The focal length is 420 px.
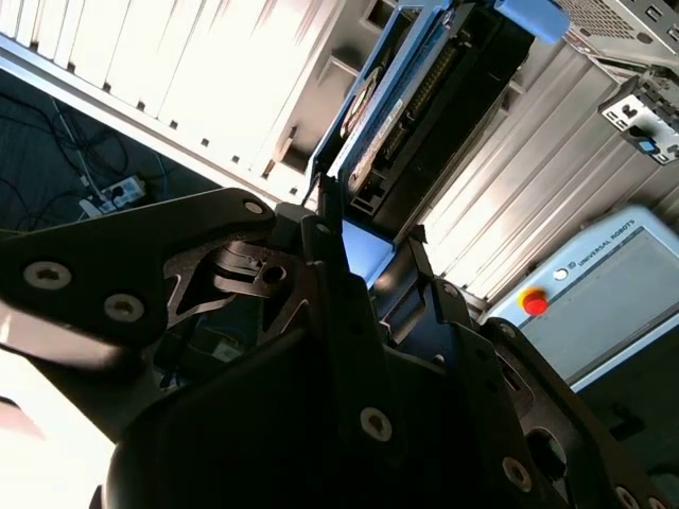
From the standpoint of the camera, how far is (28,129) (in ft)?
4.25

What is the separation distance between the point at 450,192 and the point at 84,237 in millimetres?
492

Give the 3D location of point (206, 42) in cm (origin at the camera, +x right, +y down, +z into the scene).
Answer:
(-13.9, -22.2, 44.1)

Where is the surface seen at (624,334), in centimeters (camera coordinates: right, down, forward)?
(41.4, 11.9, 60.0)

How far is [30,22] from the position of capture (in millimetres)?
433

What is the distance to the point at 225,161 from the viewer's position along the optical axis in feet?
1.67

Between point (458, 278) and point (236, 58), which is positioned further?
point (458, 278)

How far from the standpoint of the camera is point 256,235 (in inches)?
4.11

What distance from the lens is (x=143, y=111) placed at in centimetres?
48.0

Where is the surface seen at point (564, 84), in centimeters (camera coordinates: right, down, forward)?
(25.0, -18.5, 45.8)

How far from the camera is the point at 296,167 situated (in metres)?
0.47

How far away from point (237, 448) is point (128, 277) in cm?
3.5

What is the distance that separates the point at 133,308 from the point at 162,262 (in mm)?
14

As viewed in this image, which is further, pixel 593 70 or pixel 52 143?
pixel 52 143

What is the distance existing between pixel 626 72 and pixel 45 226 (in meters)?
1.69

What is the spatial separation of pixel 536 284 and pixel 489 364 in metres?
0.51

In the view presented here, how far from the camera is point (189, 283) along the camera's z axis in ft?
0.33

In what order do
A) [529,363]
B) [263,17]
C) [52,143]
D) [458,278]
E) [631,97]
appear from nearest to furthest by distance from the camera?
[529,363] < [631,97] < [263,17] < [458,278] < [52,143]

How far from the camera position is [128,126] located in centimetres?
48.7

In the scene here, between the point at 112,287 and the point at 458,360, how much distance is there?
7.0cm

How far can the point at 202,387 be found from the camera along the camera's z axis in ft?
0.21

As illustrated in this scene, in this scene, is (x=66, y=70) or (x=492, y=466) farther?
(x=66, y=70)

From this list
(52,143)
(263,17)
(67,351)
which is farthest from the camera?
(52,143)
